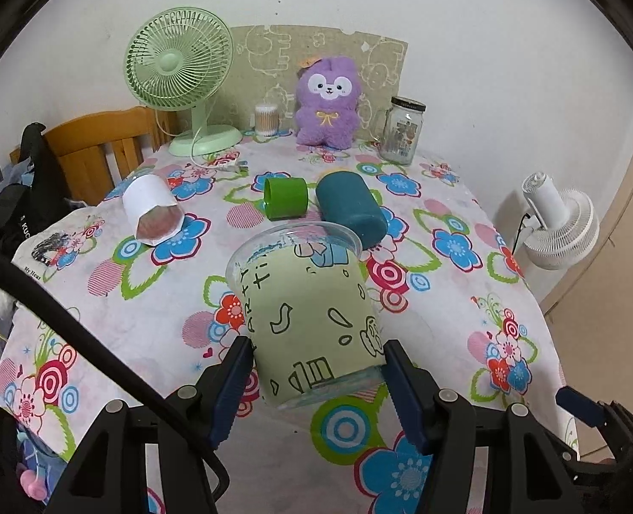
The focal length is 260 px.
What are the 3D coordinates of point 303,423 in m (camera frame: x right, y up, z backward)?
(-0.009, -0.120, -0.163)

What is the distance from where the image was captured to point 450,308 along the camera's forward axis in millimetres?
252

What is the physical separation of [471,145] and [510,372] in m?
0.63

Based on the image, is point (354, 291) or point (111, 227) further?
point (111, 227)

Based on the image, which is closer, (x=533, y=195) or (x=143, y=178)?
(x=143, y=178)

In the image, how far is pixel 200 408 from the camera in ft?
0.21

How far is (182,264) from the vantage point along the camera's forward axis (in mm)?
264

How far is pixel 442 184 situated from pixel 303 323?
1.624 ft

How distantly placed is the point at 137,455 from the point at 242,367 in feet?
0.18

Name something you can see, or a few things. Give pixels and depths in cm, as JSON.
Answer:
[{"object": "green cup", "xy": [286, 197], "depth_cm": 30.4}, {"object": "green fan", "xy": [179, 79], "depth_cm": 33.7}, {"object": "white paper cup", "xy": [152, 209], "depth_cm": 24.4}, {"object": "teal cup", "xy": [351, 209], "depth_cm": 27.5}, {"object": "pale green printed sleeve", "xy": [307, 309], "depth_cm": 9.9}, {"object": "purple plush", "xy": [327, 102], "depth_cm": 47.4}]

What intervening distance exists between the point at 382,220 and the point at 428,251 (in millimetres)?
87

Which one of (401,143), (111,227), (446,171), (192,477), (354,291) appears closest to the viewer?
(192,477)

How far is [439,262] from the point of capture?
0.995 feet

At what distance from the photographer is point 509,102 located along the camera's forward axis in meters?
0.48

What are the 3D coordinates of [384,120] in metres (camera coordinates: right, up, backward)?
(0.168, 0.343, -0.580)

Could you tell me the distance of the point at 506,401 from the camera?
0.17 m

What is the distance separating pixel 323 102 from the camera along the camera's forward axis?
474 millimetres

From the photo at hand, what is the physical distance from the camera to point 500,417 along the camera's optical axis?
0.197ft
